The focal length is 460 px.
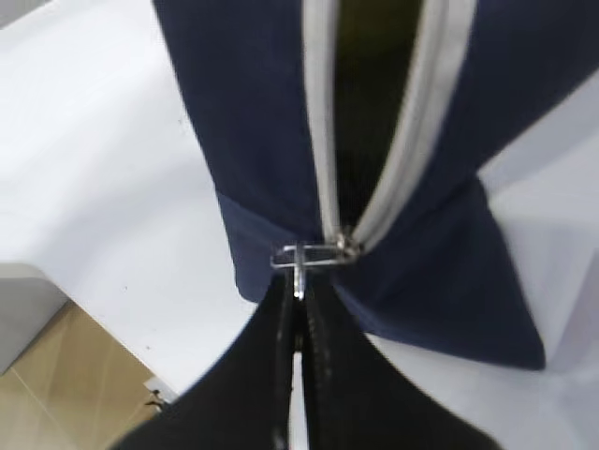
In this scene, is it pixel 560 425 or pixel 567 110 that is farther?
pixel 567 110

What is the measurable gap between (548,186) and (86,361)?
118.7 centimetres

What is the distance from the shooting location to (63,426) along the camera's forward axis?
1.070 m

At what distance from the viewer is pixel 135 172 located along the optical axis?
0.332m

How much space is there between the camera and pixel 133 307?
0.261 meters

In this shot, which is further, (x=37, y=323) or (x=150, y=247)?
(x=37, y=323)

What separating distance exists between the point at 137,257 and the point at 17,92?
294mm

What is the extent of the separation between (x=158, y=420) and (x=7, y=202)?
13.64 inches

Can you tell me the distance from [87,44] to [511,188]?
0.472m

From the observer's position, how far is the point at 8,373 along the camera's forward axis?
1.192 m

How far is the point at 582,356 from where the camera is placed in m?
0.192

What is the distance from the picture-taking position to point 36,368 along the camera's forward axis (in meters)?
1.180

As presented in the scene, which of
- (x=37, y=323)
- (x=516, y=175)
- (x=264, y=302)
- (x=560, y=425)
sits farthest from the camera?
(x=37, y=323)

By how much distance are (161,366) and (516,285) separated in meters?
0.179

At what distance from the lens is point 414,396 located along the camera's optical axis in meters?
0.068

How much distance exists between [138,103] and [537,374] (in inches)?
13.67

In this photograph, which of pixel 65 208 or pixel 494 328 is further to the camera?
pixel 65 208

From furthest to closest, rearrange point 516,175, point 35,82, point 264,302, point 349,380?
1. point 35,82
2. point 516,175
3. point 264,302
4. point 349,380

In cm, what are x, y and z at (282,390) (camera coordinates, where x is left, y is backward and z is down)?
(0.3, -7.0, 2.8)

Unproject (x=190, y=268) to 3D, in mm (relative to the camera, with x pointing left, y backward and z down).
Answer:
(65, -269, 35)

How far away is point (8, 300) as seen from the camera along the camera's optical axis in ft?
3.609

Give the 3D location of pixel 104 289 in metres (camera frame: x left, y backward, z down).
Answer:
(0.117, -0.274, 0.048)

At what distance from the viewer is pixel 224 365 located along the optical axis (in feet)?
0.255
